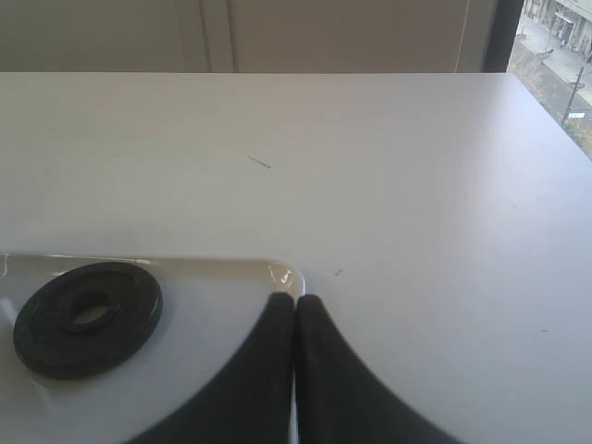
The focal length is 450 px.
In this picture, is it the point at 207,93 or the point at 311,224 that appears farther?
the point at 207,93

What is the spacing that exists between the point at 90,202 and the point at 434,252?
337 millimetres

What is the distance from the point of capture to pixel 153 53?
2.595 ft

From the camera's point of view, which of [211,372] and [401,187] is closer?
[211,372]

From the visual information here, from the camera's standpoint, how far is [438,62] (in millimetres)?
788

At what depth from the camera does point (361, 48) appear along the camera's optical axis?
0.772m

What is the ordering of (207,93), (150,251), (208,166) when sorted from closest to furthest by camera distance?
(150,251), (208,166), (207,93)

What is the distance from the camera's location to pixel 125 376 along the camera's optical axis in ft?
0.975

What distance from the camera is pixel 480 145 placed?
52.2 centimetres

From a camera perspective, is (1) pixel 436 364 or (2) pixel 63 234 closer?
(1) pixel 436 364

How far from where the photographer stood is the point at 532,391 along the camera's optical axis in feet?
0.902

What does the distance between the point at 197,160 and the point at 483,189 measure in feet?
1.011

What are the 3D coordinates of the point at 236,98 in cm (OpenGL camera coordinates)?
(-8.6, 15.2, -67.1)

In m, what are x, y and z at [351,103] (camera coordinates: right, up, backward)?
(0.079, 0.139, -0.639)

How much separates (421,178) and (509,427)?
0.262 meters

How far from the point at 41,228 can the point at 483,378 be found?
0.394 m

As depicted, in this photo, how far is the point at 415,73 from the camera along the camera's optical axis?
2.613 feet

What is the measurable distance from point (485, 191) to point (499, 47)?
47.4 cm

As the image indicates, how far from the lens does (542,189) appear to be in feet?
1.465

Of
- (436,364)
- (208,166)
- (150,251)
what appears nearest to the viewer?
(436,364)

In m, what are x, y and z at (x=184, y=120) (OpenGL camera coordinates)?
(-0.148, 0.110, -0.615)

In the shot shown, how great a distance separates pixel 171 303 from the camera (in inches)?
13.62

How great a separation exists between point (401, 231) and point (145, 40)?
59.4cm
